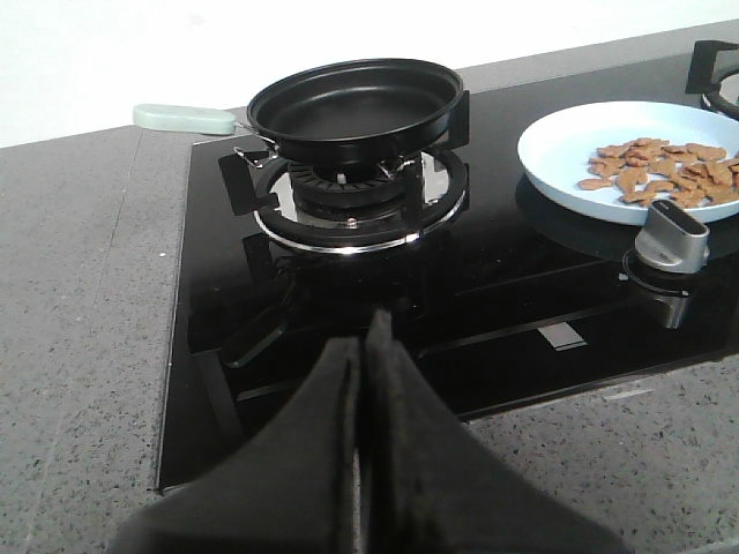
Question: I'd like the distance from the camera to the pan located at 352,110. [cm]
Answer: 49 cm.

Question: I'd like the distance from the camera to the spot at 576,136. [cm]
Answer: 50 cm.

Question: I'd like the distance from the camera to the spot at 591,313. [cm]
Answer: 34 cm.

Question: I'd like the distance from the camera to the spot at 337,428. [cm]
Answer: 8 cm.

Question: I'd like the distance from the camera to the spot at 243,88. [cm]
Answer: 69 cm.

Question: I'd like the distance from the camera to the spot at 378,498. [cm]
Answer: 9 cm.

